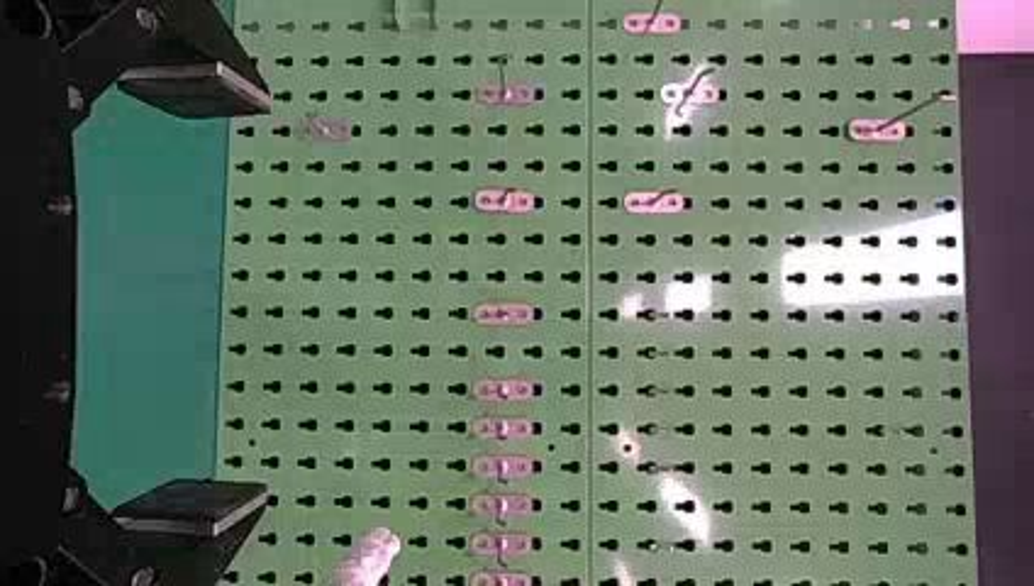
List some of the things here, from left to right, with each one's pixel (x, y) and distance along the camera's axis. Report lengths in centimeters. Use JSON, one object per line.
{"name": "pink pegboard hook", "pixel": [315, 128], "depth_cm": 72.1}
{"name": "pale pink object", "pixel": [486, 389], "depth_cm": 69.7}
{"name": "pale pink object", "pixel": [486, 428], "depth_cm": 69.5}
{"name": "pale pink object", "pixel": [486, 543], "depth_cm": 68.5}
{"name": "pale pink object", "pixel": [488, 313], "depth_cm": 70.2}
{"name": "pale pink object", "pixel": [501, 467], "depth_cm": 69.2}
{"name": "pale pink object", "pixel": [503, 201], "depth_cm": 71.0}
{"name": "pale pink object", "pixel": [506, 506], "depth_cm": 68.7}
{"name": "pale pink object", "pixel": [515, 94], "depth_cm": 72.0}
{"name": "pink pegboard hook", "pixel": [649, 201], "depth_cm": 70.6}
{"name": "green metal pegboard", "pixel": [652, 291], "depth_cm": 70.1}
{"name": "pink pegboard hook", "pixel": [693, 91], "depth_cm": 71.1}
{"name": "pale pink object", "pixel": [859, 130], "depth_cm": 70.3}
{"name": "pink pegboard hook", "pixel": [862, 130], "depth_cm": 70.2}

